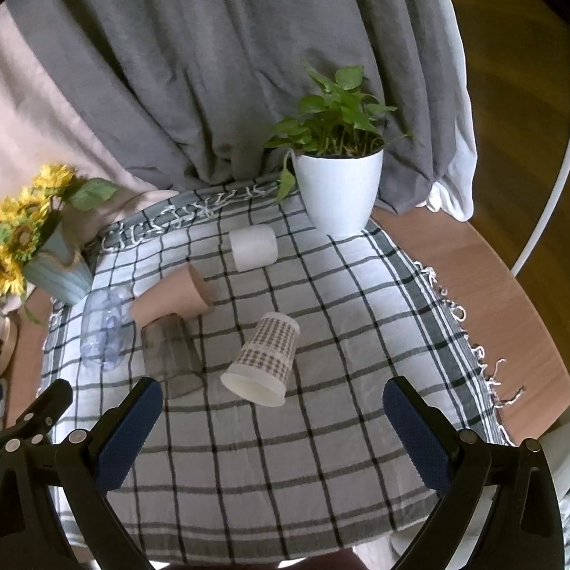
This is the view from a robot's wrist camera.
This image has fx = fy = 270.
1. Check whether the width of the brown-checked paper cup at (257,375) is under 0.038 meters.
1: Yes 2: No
2
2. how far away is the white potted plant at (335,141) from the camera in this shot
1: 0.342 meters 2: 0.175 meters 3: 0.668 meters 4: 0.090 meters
1
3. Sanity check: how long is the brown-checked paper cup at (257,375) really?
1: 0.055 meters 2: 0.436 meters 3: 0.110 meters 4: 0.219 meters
3
